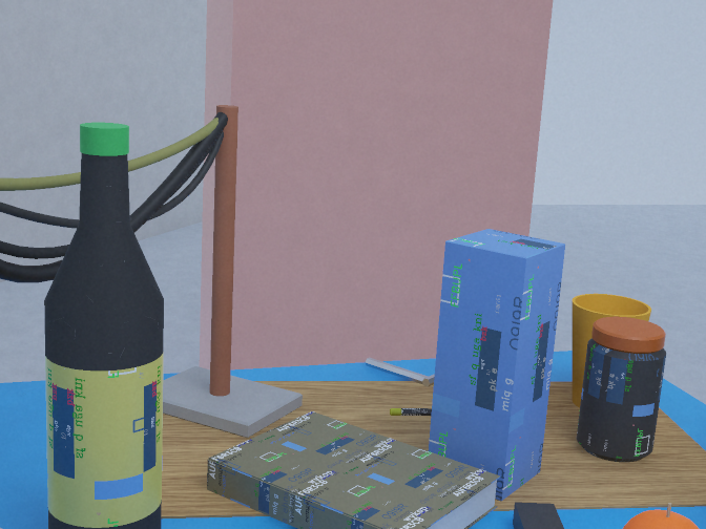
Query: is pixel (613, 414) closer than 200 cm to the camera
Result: Yep
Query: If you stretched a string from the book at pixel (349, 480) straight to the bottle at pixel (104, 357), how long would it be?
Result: About 23.3 cm
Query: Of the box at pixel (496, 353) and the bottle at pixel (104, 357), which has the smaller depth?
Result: The bottle
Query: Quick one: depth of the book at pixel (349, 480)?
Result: About 78.9 cm
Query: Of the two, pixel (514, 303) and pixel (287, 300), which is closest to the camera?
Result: Pixel (514, 303)
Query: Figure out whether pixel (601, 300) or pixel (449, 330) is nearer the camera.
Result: Pixel (449, 330)
